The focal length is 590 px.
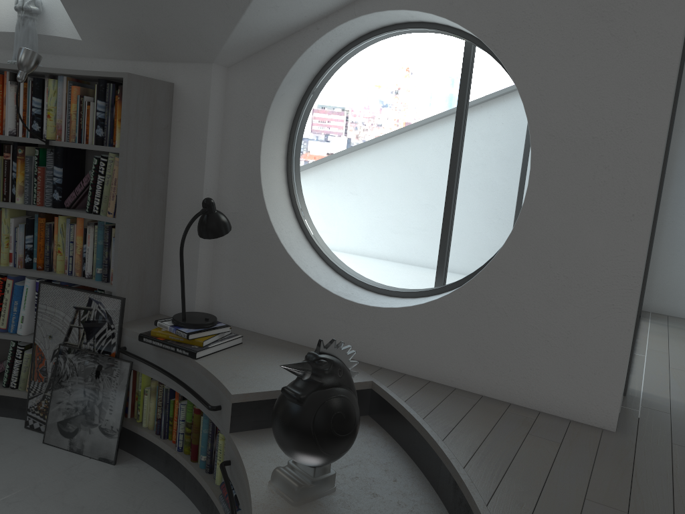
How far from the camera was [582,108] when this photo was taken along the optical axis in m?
2.50

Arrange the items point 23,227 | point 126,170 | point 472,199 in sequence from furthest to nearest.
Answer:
point 472,199
point 23,227
point 126,170

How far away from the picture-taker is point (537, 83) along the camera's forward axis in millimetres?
2580

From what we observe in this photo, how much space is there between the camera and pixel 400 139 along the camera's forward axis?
76.1ft

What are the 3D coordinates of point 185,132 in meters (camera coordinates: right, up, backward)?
(-0.90, 0.61, -3.38)

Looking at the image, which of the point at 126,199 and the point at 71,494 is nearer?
the point at 71,494

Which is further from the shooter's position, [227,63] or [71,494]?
[227,63]

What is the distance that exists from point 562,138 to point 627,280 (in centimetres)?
65

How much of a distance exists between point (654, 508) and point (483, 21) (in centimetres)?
204

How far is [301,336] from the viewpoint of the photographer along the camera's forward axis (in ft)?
10.7

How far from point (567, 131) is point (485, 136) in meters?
37.9

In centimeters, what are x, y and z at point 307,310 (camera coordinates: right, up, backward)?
(-19, -39, -323)

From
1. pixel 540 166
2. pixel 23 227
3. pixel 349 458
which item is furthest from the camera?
pixel 23 227

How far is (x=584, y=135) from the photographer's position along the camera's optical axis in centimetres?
250

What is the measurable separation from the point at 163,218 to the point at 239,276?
570 millimetres

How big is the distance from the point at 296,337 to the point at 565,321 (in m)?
1.42

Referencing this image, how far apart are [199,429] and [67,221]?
4.74 ft

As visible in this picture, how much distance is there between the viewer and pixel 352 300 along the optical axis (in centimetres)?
311

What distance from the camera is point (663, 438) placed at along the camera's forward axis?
2.51 m

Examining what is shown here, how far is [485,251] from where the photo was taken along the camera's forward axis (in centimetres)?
3915

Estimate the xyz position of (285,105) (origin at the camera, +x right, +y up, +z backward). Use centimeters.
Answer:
(-32, 76, -336)

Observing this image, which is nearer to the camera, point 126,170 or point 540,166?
point 540,166

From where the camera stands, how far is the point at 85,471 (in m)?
3.06
